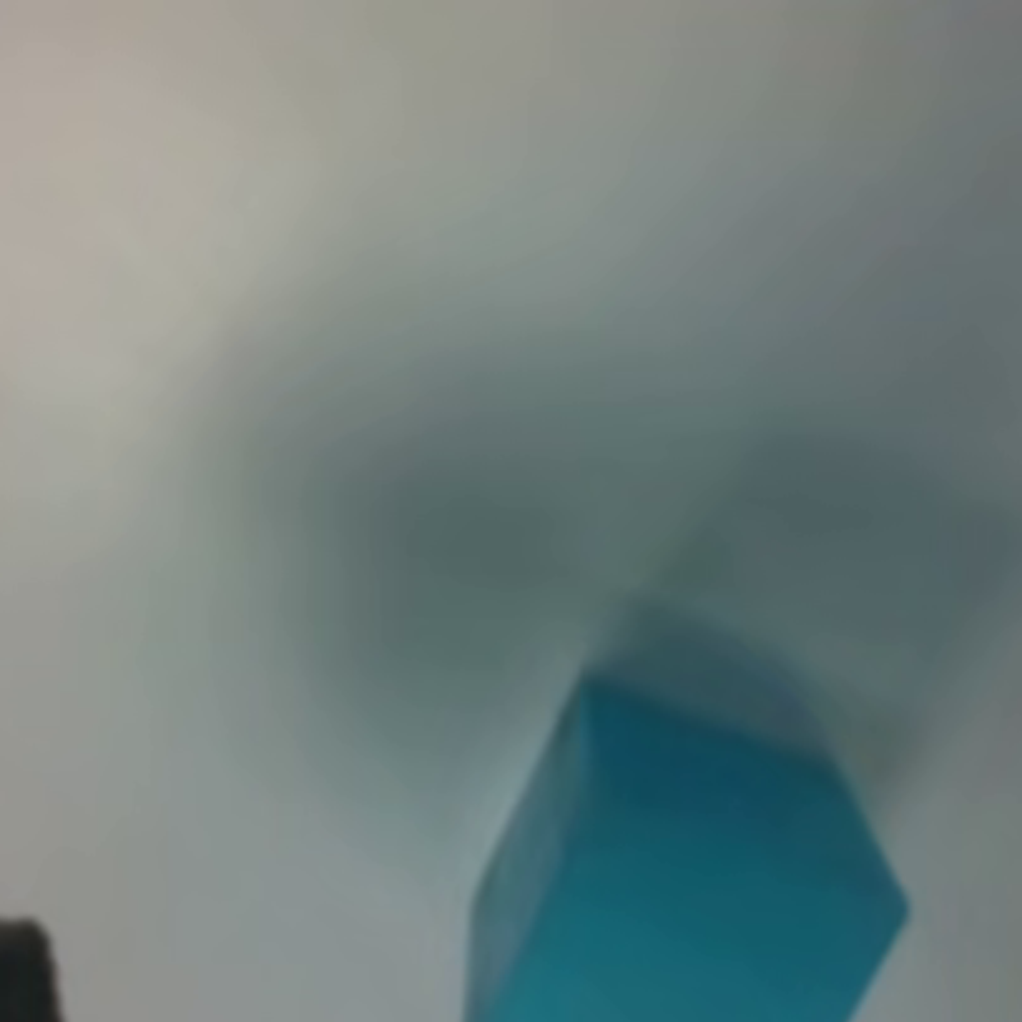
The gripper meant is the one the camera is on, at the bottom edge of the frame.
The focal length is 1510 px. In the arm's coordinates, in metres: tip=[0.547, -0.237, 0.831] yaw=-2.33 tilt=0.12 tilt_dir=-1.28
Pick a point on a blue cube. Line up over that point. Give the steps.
Blue cube: pixel (689, 917)
Going straight down, the gripper lands at: (590, 773)
Offset right in the image ≈ 0.010 m
Offset up in the image ≈ -0.014 m
Image right, in the arm's axes = (cos(yaw), sin(yaw)) = (cos(-2.33), sin(-2.33)) = (-0.688, -0.725)
Image up, in the arm's axes = (-sin(yaw), cos(yaw)) = (0.725, -0.688)
Move = offset right · image right + offset up · image up = 0.010 · (-0.688, -0.725) + (-0.014) · (0.725, -0.688) = (-0.017, 0.002) m
Goal = tip + move = (0.547, -0.237) + (-0.017, 0.002) = (0.530, -0.235) m
Distance to move = √((-0.017)² + 0.002²) = 0.017 m
Already lined up (within 0.02 m)? 0.017 < 0.02, so yes
